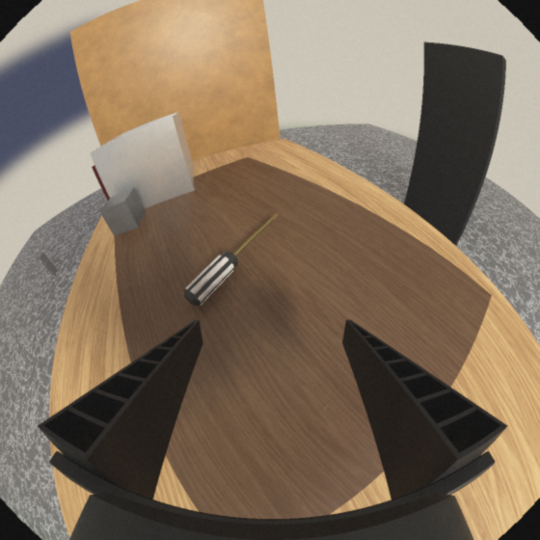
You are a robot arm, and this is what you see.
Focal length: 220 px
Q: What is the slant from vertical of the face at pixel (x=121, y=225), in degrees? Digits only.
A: 0
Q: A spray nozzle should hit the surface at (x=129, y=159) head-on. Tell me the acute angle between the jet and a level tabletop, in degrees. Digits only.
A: 0
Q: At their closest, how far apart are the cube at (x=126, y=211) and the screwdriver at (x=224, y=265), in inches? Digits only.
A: 7.7
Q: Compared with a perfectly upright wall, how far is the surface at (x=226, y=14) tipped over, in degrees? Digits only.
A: 0
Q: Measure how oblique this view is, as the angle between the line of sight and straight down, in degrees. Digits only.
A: 43
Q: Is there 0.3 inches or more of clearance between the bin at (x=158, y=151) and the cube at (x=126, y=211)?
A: Yes.
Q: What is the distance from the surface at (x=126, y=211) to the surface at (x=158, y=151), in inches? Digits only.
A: 4.4
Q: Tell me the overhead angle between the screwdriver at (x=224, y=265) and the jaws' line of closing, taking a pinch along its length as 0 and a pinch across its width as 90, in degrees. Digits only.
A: 57
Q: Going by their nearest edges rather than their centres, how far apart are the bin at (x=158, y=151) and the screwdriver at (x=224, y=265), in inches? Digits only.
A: 7.7
